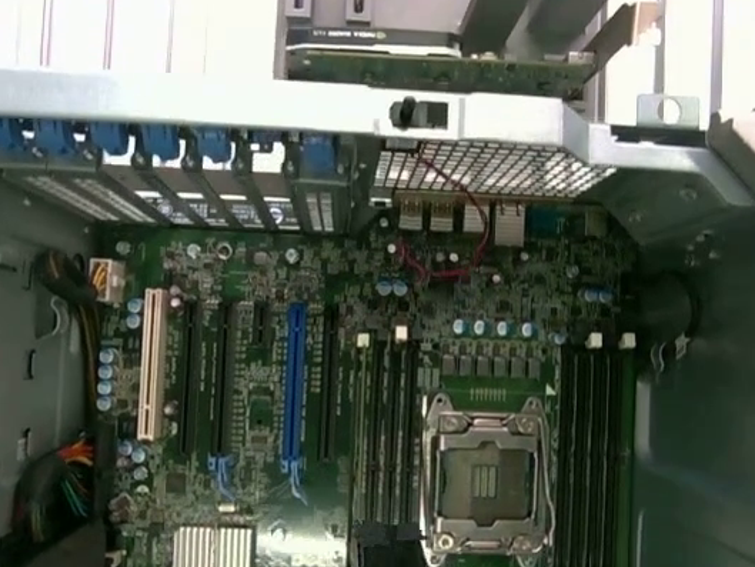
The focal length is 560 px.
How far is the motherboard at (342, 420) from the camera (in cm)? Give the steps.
True size ≈ 31.3 cm
Opposite edges: (110, 433), (632, 406)
Size in the image = √((632 − 110)² + (433 − 406)²) = 523 px
Distance = focal length × true size ÷ size in the image = 560 × 31.3 ÷ 523 = 33.5 cm
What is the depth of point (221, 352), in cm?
33.1
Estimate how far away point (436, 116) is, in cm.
19.2
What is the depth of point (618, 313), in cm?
34.6
